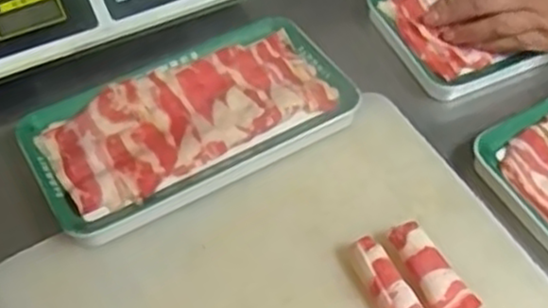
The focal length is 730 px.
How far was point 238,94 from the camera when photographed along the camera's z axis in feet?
1.89

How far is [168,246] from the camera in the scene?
517 mm

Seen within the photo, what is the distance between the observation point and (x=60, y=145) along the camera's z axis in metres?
0.56

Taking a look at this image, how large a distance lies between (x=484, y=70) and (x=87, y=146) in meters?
0.34

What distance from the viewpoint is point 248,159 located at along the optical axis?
0.55 meters

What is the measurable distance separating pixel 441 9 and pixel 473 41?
0.04 metres

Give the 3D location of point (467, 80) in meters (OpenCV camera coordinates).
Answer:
(0.165, -0.063, 0.625)

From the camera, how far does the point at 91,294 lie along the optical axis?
1.629 ft

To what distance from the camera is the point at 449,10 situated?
25.48 inches

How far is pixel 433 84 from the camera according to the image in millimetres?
624

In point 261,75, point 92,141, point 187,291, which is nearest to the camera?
point 187,291

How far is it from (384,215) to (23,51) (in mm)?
323

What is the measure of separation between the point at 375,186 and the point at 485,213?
0.08m

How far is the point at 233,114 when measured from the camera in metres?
0.56

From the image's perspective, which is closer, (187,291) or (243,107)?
(187,291)

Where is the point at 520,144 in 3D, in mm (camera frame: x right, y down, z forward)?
(196, -8, 582)

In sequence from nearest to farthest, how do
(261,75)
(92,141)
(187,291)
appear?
1. (187,291)
2. (92,141)
3. (261,75)

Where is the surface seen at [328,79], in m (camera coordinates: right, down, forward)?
(0.046, -0.062, 0.614)

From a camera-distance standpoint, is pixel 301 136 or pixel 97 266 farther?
pixel 301 136

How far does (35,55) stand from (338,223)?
287mm

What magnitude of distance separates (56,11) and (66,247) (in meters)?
0.22

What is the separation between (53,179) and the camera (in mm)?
543

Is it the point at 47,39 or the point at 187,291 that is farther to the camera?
the point at 47,39
